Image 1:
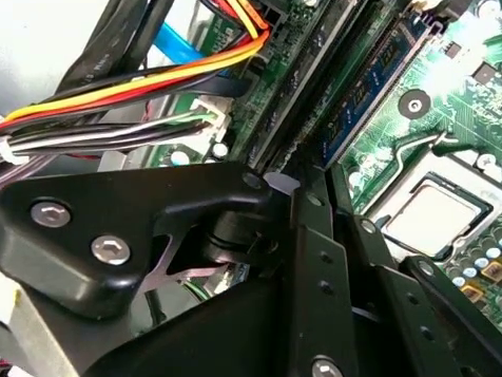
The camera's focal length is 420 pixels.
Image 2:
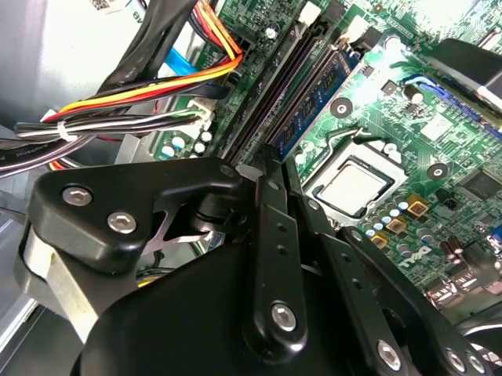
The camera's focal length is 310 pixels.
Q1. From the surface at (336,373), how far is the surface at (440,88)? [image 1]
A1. 12.3 cm

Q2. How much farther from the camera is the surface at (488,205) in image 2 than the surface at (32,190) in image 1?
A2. 12.0 cm

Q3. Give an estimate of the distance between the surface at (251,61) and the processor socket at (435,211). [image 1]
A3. 10.0 cm

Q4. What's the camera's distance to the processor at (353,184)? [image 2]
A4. 19.4 cm

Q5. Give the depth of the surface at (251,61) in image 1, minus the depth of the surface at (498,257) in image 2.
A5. -6.5 cm

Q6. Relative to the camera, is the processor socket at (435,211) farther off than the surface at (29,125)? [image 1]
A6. Yes

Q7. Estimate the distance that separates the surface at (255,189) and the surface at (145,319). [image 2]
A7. 7.3 cm

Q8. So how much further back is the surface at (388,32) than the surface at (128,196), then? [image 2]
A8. 6.5 cm

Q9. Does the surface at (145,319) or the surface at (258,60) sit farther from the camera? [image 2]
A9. The surface at (258,60)

